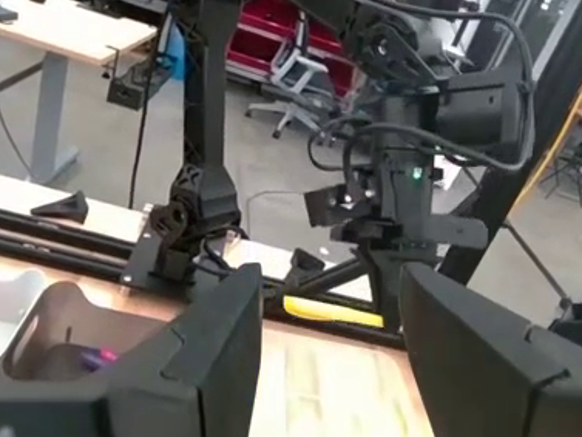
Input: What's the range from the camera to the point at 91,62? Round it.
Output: About 169 cm
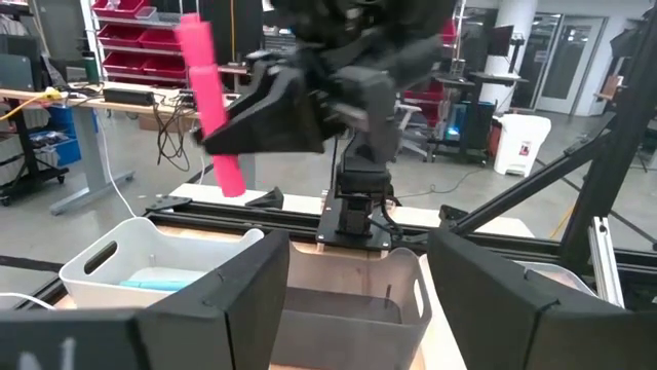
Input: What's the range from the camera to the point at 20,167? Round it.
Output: About 229 cm
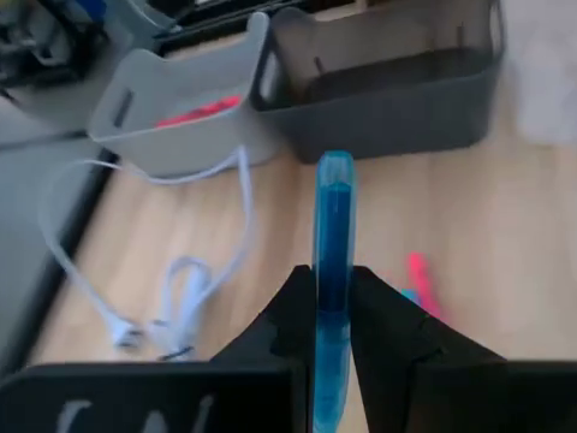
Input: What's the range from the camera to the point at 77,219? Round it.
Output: About 46 cm
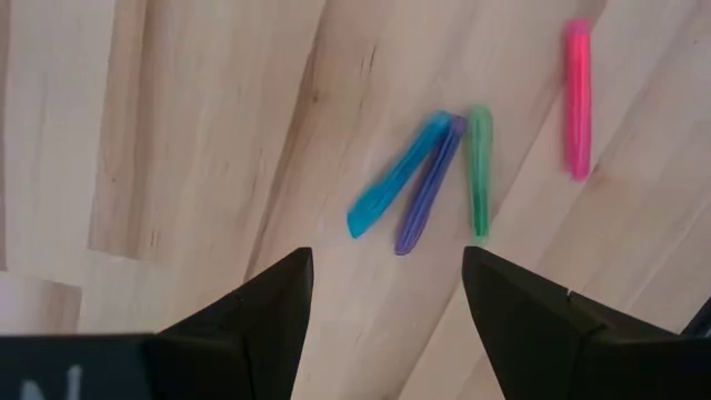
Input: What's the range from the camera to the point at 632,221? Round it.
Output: About 24 cm
